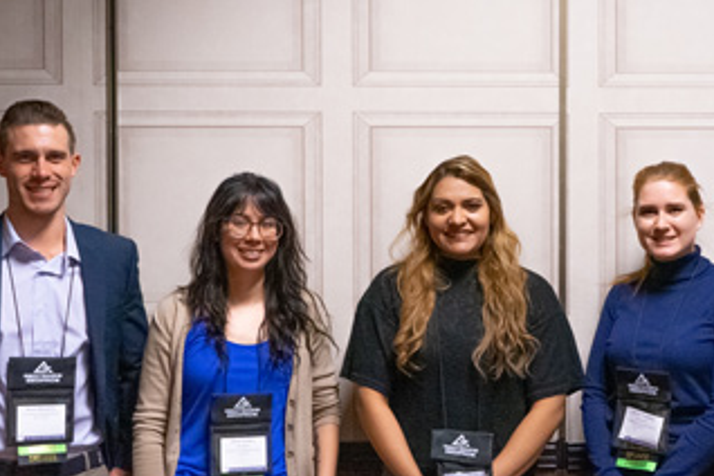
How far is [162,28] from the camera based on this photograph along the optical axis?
292 cm

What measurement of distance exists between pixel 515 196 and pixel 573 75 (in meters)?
0.44

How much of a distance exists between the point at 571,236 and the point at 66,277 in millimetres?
1505

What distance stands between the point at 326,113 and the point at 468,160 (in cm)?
63

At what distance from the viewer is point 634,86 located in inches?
108

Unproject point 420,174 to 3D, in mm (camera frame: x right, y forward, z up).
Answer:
(211, 2823, 209)

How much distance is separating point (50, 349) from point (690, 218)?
5.75 feet

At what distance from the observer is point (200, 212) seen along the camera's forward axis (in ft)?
9.54

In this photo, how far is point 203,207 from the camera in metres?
2.89

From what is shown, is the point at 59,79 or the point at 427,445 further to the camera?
the point at 59,79

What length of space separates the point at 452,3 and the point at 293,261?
40.9 inches

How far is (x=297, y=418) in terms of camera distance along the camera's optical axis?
2.33 m

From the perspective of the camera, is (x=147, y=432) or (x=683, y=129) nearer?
(x=147, y=432)

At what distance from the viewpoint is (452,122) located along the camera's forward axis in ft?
9.21

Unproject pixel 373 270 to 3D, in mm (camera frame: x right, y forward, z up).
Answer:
(58, 2828, -106)

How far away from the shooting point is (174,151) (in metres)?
2.90

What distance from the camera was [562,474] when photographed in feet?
8.94

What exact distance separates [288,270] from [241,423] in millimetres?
426

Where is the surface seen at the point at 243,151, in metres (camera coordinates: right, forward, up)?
(-0.36, 2.89, 0.28)

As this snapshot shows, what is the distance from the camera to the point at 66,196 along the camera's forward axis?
2.69m
